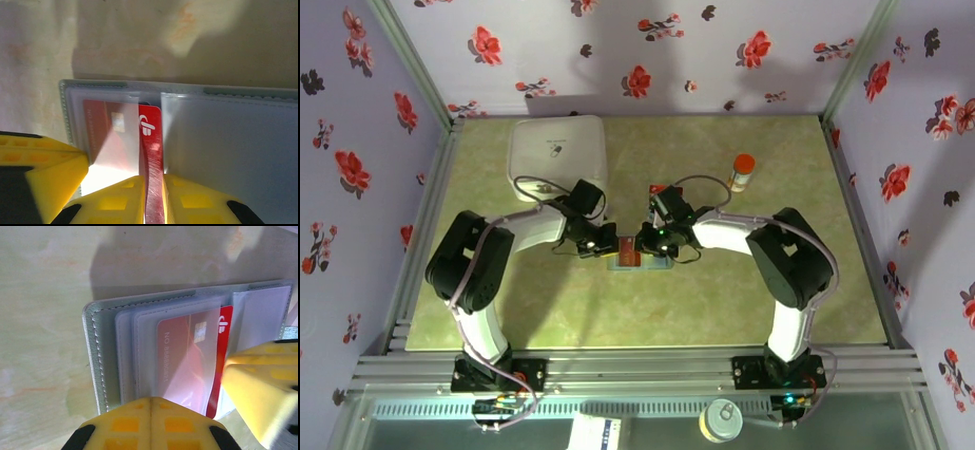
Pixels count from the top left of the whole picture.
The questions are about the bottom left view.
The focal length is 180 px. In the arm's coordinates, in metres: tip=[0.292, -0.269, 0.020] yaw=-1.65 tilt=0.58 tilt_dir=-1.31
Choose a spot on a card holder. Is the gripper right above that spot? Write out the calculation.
Card holder: at (100, 366)
Where the gripper would land: (151, 395)
Gap right in the image ≈ -0.024 m
Gap up in the image ≈ 0.020 m
Image right, in the arm's axes = (cos(yaw), sin(yaw)) = (cos(-1.65), sin(-1.65)) = (-0.079, -0.997)
Image up, in the arm's axes = (-sin(yaw), cos(yaw)) = (0.997, -0.079)
Move = gap right × image right + gap up × image up = -0.024 × (-0.079, -0.997) + 0.020 × (0.997, -0.079) = (0.022, 0.022) m
New position = tip + move = (0.292, -0.269) + (0.022, 0.022) = (0.314, -0.247) m
Length of the move = √(0.022² + 0.022²) = 0.031 m
Lined up (within 0.02 m)? 0.031 ≥ 0.02, so no
